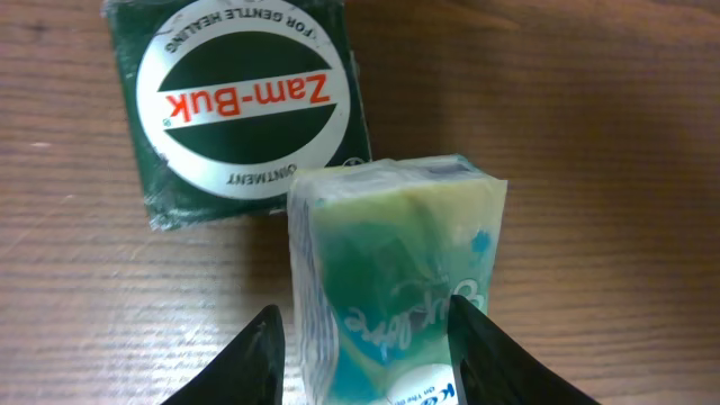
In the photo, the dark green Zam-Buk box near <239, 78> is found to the left of the gripper.
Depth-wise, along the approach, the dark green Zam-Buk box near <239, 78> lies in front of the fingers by 31 mm.
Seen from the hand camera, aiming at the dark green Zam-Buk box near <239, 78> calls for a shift up.
